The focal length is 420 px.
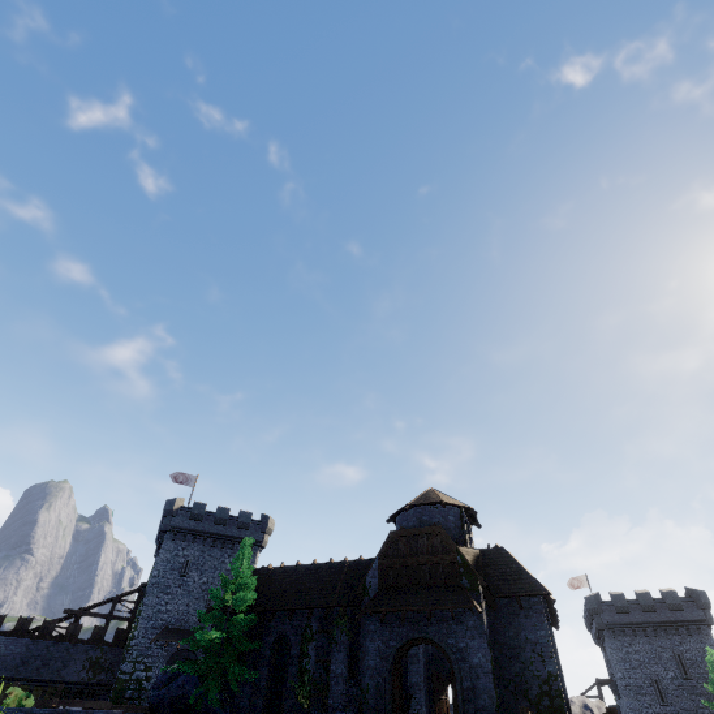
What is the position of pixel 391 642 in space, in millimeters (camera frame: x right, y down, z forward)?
(1769, 14706, 20473)

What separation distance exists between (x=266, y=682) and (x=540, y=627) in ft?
52.1

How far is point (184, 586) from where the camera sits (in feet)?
134

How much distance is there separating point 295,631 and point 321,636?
6.01 ft

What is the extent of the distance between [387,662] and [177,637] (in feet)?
90.6

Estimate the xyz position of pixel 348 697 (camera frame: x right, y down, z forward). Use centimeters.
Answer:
(-41, 1872, 2196)

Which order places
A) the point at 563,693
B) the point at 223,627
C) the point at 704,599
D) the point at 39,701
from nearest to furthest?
1. the point at 563,693
2. the point at 223,627
3. the point at 39,701
4. the point at 704,599

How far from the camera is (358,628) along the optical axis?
24163 mm

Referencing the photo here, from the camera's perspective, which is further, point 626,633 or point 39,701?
point 626,633

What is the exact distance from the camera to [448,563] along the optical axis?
72.1 feet

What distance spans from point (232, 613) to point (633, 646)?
4271 centimetres

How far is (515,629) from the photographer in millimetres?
21355

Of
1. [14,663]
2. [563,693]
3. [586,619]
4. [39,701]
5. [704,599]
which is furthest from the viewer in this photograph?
[586,619]

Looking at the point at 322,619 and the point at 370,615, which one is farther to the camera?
the point at 322,619

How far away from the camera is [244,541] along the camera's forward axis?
27.9 meters

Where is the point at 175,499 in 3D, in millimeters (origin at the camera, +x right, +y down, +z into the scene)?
(-19300, 16064, 44653)

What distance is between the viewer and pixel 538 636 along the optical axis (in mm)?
20812

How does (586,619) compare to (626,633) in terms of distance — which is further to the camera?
(586,619)

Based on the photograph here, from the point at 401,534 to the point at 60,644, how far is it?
3414cm

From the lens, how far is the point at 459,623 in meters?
20.0

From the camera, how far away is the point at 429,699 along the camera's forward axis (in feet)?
88.7

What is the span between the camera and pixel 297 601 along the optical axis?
86.3 feet

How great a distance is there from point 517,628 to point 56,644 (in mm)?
38834
